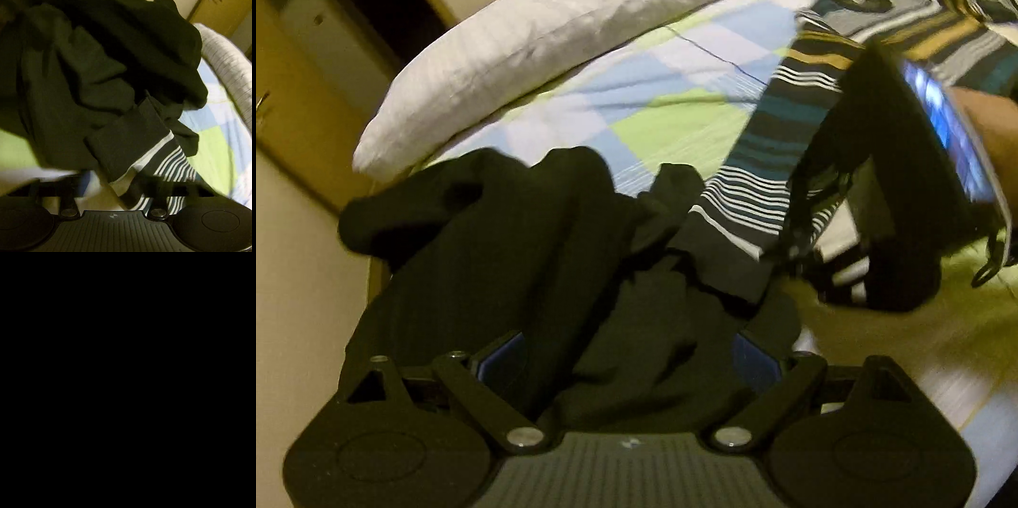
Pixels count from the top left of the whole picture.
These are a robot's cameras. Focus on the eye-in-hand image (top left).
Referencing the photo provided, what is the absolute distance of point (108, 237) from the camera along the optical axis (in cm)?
4.3

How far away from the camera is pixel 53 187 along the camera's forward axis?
7.4 centimetres

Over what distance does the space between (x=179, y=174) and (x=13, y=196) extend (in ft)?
0.529

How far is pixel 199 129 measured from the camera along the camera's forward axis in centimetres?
23.1

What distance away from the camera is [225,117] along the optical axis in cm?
29.5

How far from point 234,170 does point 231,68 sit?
1.129 ft

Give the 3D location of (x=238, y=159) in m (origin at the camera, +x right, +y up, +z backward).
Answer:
(0.232, -0.064, -0.242)

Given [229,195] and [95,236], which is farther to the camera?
[229,195]

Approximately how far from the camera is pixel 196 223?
1.82 inches

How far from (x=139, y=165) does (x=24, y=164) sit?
113mm

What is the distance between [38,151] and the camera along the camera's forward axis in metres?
0.129

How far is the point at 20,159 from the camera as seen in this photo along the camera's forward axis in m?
0.117

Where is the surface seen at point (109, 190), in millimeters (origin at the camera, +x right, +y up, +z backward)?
(-15, -64, -140)

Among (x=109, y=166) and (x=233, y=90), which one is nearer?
(x=109, y=166)

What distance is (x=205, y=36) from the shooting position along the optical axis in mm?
419

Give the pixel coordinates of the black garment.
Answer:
[83,73]

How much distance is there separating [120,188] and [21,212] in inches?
4.08

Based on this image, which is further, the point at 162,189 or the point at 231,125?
the point at 231,125
